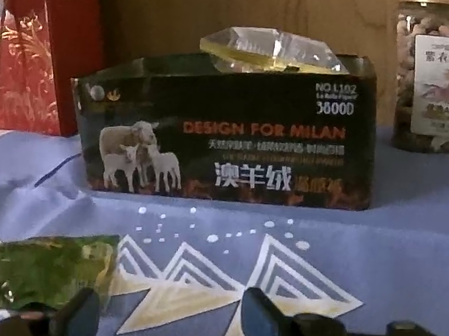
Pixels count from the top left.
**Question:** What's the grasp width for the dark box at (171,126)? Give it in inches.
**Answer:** 3.2 inches, roughly.

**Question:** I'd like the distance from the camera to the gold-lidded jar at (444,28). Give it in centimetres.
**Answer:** 29.1 centimetres.

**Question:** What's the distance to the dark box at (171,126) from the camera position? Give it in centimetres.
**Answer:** Roughly 27.2 centimetres.

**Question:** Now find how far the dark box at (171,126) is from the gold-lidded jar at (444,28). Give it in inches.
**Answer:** Around 9.7 inches.

